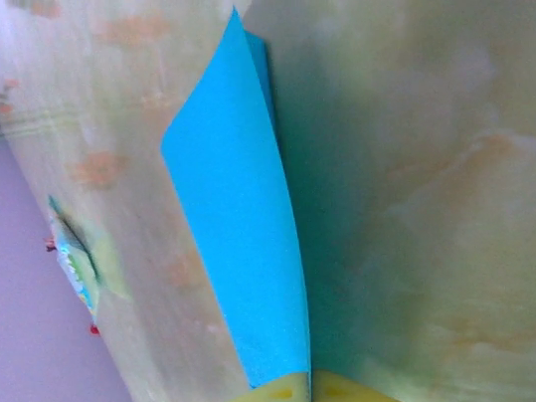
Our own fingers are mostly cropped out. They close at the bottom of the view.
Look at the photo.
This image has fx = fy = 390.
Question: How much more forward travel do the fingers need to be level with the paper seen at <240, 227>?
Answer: 45 millimeters

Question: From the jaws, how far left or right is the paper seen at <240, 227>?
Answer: 22 millimeters to the left

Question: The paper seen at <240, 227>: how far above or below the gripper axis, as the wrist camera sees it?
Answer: 23 millimeters up

